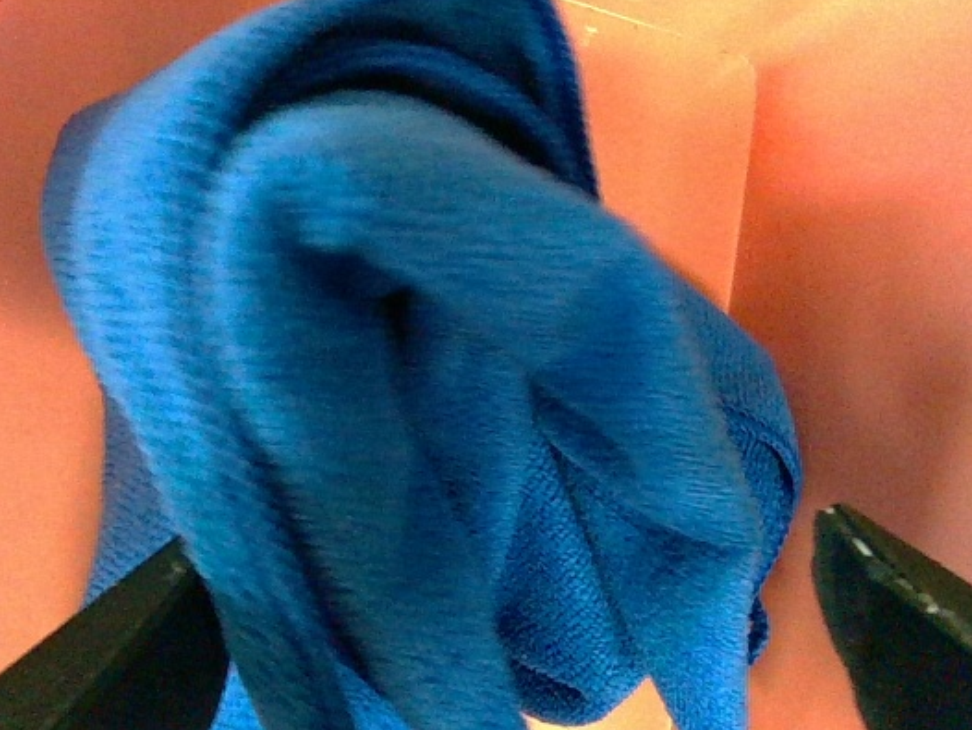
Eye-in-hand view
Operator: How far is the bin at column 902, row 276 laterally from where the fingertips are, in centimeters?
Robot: 9.4 centimeters right
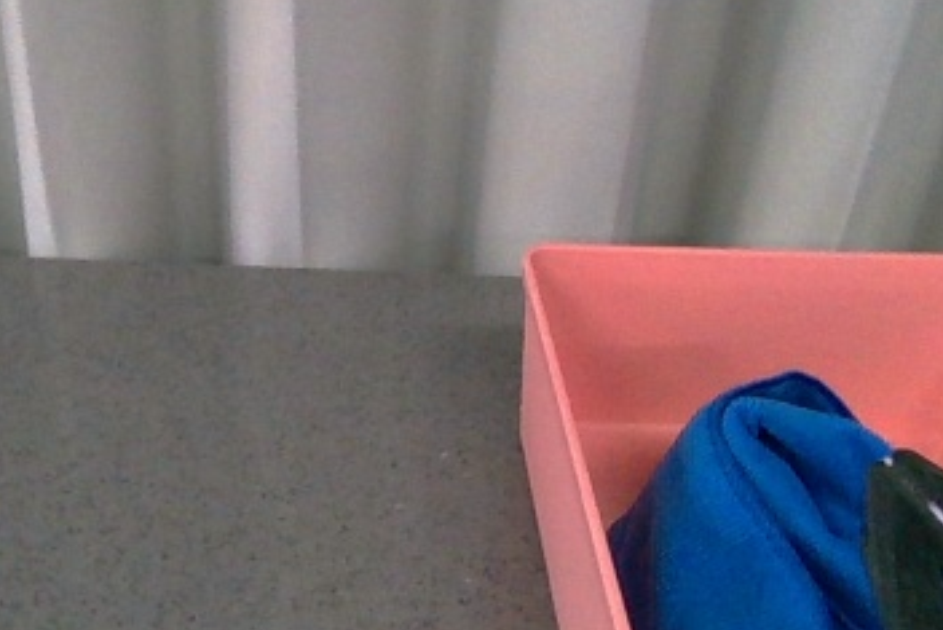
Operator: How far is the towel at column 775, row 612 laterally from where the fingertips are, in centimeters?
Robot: 14.6 centimeters right
